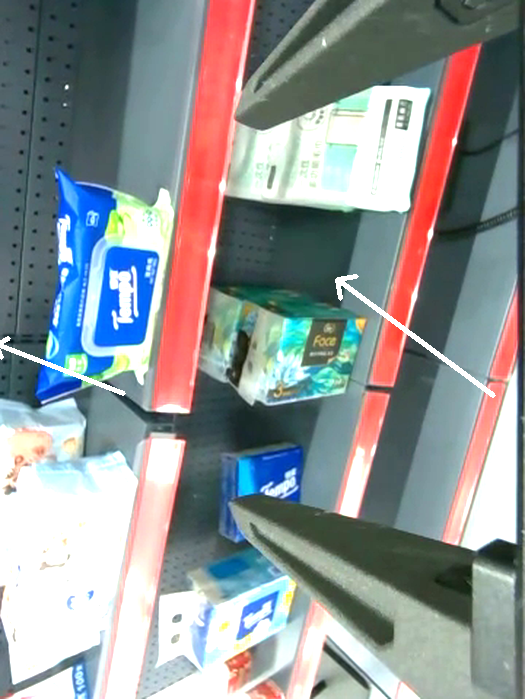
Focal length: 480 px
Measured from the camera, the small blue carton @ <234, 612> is 782 mm away.
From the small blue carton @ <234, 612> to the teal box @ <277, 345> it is 453 mm.
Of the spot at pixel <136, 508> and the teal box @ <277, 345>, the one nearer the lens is the spot at pixel <136, 508>.
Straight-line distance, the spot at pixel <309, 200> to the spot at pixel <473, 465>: 646 mm.
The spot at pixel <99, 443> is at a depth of 594 mm.
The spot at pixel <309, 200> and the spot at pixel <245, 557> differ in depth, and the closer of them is the spot at pixel <309, 200>.
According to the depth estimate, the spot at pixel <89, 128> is 614 mm from the camera.
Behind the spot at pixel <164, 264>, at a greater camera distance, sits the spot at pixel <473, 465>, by 521 mm.
